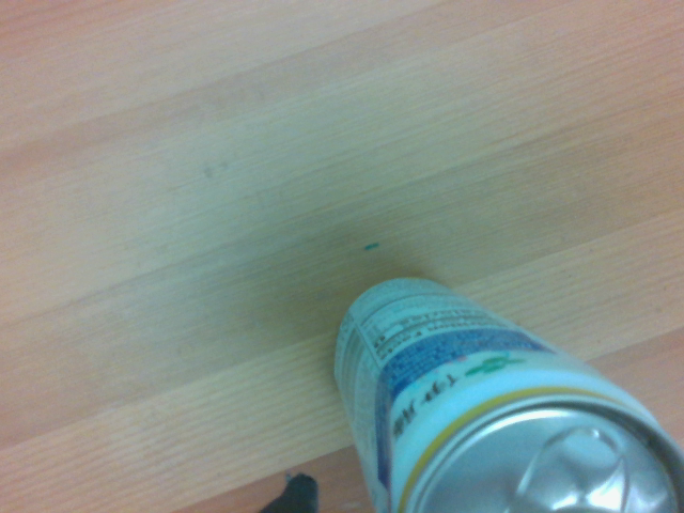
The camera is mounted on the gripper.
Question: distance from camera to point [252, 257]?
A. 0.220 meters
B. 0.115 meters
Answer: A. 0.220 meters

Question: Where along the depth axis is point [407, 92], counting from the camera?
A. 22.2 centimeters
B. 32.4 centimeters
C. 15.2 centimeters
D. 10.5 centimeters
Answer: A. 22.2 centimeters

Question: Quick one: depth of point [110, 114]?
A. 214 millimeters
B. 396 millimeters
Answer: A. 214 millimeters

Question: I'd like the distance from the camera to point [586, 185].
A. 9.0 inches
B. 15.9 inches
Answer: A. 9.0 inches

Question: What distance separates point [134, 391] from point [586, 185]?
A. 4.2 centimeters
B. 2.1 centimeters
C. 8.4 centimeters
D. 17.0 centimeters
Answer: D. 17.0 centimeters

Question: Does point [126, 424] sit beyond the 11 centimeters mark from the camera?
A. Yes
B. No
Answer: A. Yes

